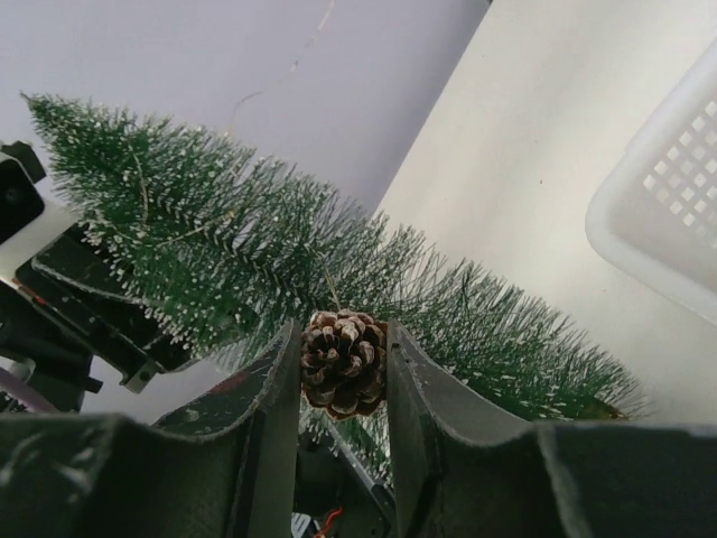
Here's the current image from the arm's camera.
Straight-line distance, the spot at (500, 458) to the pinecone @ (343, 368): 10 centimetres.
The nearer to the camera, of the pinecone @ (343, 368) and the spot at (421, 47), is the pinecone @ (343, 368).
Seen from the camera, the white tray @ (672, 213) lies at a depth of 27 centimetres.
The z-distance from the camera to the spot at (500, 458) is 4 centimetres.
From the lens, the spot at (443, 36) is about 75 centimetres away.
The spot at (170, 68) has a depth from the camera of 59 centimetres.
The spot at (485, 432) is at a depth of 7 centimetres.
